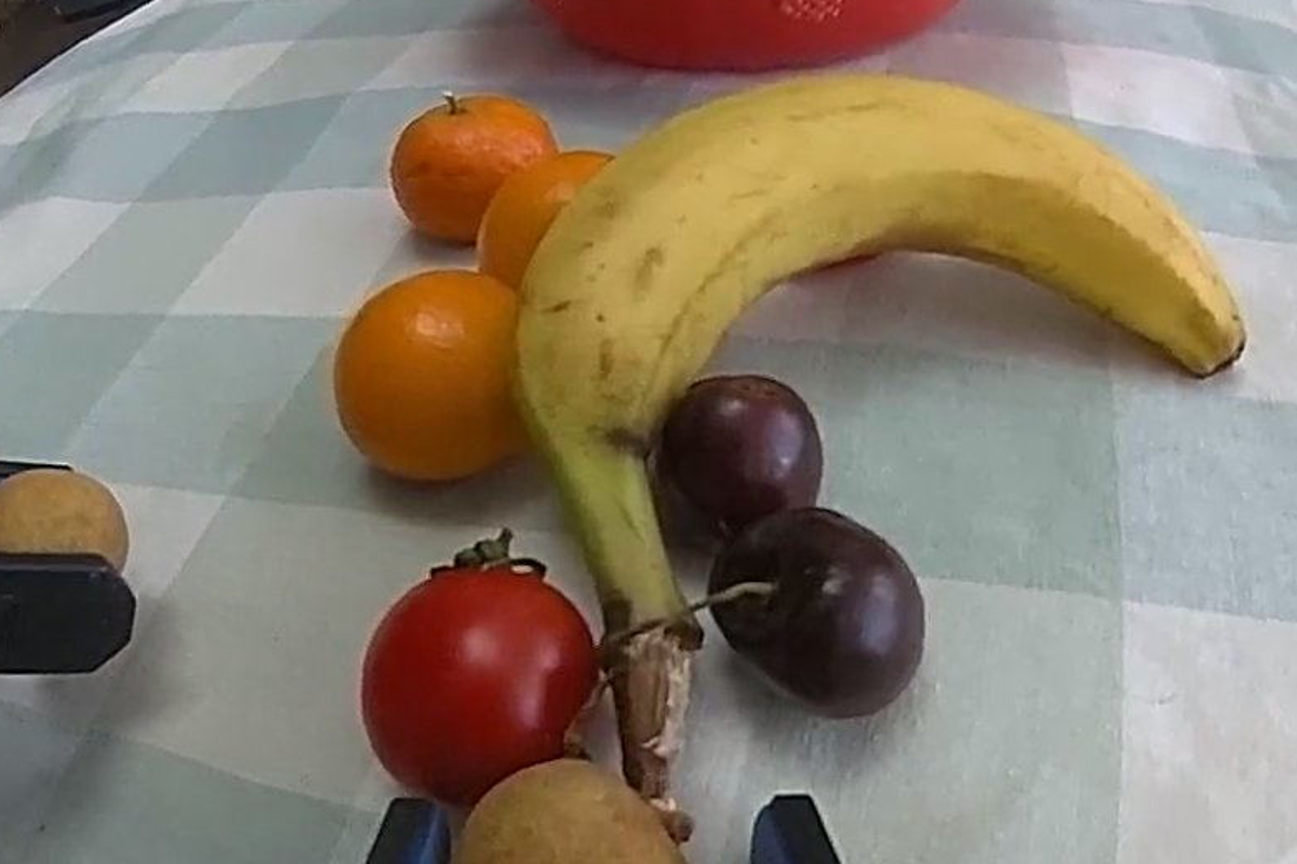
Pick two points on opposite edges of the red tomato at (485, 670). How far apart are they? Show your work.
Real size ~ 3.2 cm
Edges: (372, 746), (578, 609)
Apparent size = sqrt((578 - 372)**2 + (746 - 609)**2) = 247 px
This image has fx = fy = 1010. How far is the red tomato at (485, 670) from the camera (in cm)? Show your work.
Depth = focal length * real size / apparent size = 1010 * 3.2 / 247 = 13.1 cm
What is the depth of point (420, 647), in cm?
12.6
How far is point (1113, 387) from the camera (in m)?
0.168
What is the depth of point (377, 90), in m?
0.300
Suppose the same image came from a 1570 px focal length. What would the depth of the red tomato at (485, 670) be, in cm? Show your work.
Depth = focal length * real size / apparent size = 1570 * 3.2 / 247 = 20.3 cm
